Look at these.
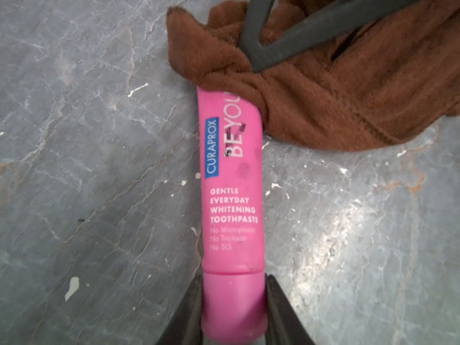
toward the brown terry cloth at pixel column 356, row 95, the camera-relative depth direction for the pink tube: farther
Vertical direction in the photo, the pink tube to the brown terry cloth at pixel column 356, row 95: up.
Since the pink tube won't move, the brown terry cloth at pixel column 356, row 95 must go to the left in the image to meet it.
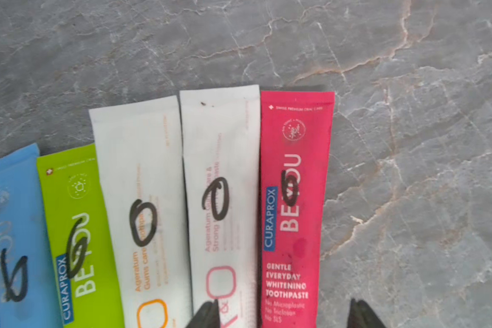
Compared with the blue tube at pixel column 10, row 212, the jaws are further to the right in the image.
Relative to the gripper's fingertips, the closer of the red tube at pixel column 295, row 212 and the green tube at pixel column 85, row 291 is the red tube.
